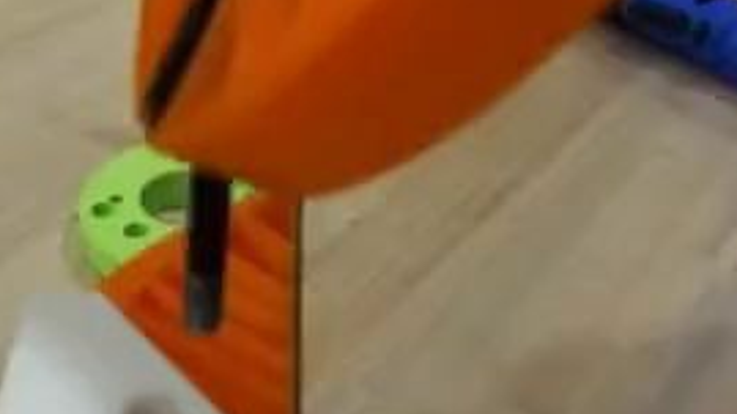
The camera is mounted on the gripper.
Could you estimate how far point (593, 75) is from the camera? Approx. 573 millimetres.
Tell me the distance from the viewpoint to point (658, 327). Approx. 420 millimetres.
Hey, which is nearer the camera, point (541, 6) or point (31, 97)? Point (541, 6).
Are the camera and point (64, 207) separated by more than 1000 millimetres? Nope.
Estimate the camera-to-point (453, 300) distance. Approx. 417 millimetres.
